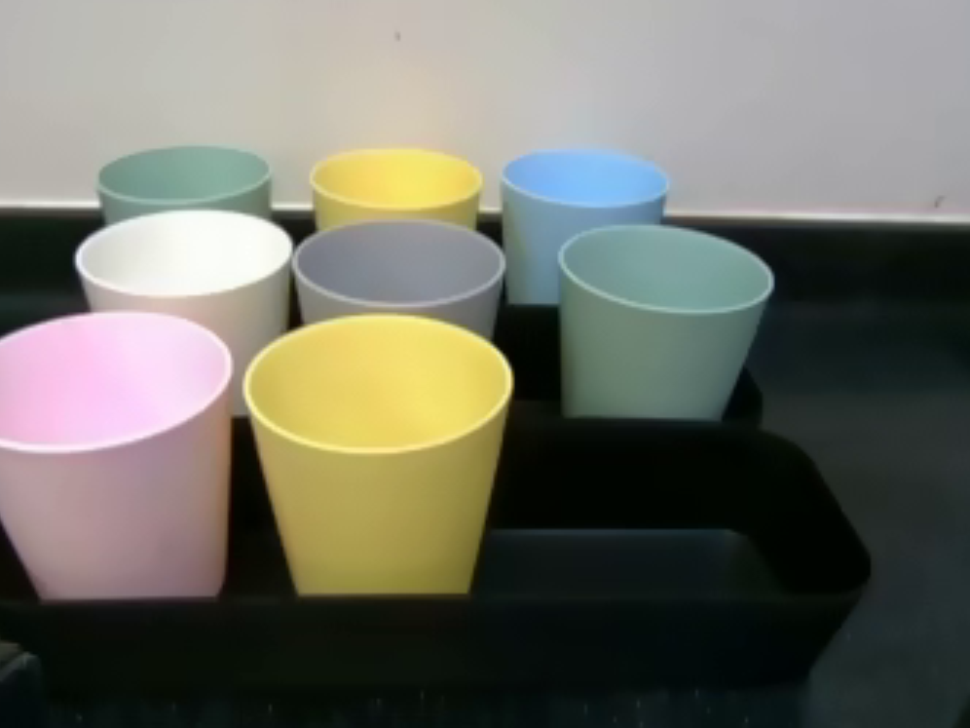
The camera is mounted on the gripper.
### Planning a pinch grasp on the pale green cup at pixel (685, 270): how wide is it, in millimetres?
65

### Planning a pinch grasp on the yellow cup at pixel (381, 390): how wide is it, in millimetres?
62

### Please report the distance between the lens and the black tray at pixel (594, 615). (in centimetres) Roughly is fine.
26

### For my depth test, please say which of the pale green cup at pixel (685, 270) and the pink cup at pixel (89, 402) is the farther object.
pale green cup

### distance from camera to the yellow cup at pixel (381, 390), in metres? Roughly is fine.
0.30

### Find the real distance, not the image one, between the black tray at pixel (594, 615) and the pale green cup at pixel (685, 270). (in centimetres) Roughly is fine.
16

